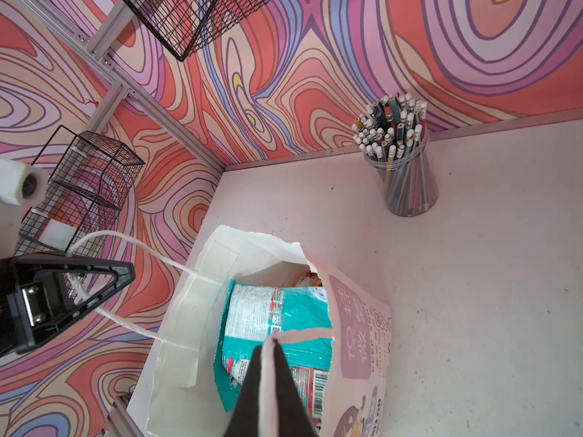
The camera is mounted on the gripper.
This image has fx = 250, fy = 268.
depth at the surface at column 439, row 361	35 cm
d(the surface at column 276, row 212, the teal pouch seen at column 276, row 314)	37 cm
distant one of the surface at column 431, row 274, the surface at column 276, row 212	The surface at column 276, row 212
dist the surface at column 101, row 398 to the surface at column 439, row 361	80 cm
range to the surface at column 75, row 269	18 cm
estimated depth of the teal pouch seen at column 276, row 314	28 cm
